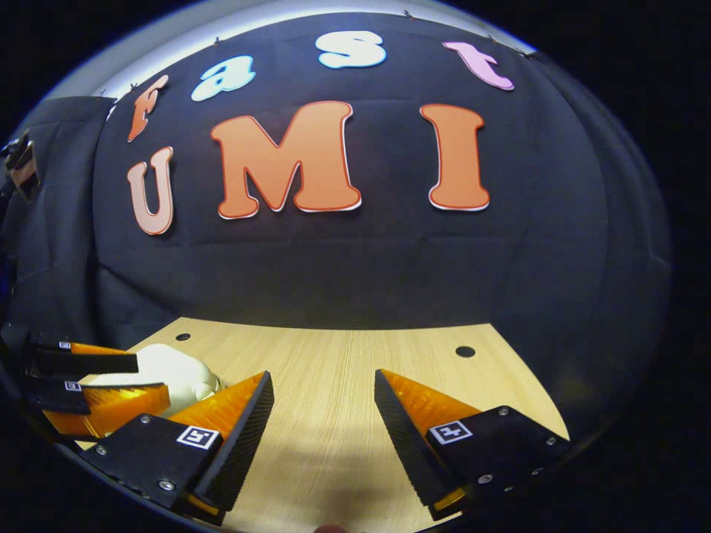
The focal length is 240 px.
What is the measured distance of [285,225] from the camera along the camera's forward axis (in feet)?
1.697

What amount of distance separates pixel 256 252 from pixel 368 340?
38.4 centimetres

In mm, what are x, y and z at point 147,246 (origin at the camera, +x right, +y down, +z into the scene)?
(-662, -84, 549)

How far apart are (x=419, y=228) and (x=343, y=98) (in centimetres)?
37.5

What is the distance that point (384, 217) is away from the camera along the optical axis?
497 millimetres

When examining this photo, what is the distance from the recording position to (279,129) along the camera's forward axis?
17.06 inches

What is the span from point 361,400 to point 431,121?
2.160 ft

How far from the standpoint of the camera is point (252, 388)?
0.112 m

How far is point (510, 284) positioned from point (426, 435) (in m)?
0.611

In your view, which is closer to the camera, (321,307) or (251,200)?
(251,200)

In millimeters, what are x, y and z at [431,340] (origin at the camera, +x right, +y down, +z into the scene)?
(206, 217, 578)

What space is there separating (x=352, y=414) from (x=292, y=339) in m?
0.315

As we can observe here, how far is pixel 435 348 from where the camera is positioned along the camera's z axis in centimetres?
54.4

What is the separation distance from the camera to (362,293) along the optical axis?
0.582 metres

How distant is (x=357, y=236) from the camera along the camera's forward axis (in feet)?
1.704

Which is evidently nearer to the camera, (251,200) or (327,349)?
(251,200)

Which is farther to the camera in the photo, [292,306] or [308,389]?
[292,306]

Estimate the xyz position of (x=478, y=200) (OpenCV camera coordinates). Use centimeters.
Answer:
(28.0, -16.5, 46.6)

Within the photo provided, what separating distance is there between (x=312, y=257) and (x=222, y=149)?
15.29 inches

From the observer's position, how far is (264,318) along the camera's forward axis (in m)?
0.639

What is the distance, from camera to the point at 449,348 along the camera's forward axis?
537mm
